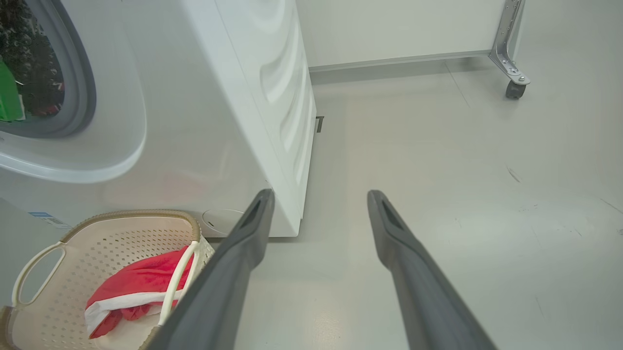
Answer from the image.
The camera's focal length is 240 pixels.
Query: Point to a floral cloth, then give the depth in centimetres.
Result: I can't answer that: there isn't a floral cloth in the photo.
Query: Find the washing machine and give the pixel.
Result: [233, 121]
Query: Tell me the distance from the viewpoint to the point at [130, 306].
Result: 34.0 centimeters
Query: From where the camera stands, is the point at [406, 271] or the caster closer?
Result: the point at [406, 271]
